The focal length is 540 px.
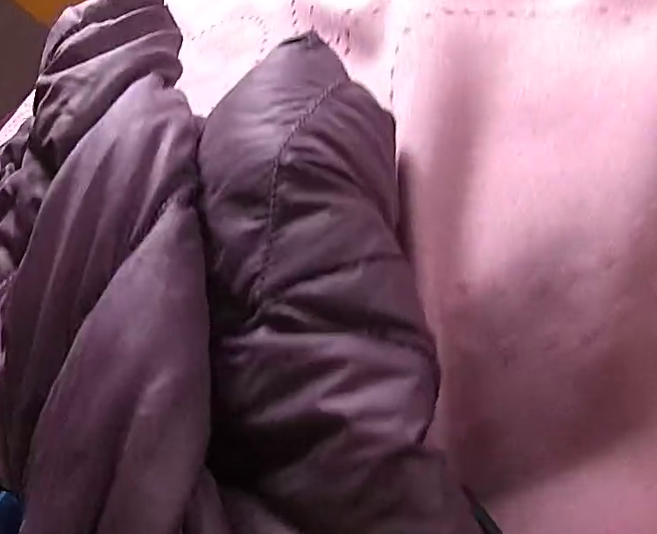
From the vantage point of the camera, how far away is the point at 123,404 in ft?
0.276

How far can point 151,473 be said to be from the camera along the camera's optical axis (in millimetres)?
80

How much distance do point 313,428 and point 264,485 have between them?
0.015 metres

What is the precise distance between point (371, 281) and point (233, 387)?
30 millimetres

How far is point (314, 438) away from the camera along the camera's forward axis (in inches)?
3.36

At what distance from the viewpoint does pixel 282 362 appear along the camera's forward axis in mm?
90

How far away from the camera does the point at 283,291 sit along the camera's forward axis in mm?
94

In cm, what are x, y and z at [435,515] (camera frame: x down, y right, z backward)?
(3.9, 1.9, -8.0)

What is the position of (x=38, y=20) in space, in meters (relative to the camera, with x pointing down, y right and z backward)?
(-0.508, -0.528, -0.871)

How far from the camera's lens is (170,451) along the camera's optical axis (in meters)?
0.082

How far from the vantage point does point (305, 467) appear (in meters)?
0.085

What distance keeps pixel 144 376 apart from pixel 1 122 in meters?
1.115

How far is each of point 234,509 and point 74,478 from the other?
30 mm

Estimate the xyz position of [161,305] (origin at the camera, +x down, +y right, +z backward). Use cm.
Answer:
(0.7, -2.9, -9.1)

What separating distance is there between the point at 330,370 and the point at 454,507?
0.031m

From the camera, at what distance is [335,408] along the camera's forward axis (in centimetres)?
8.5

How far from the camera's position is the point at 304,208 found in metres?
0.099
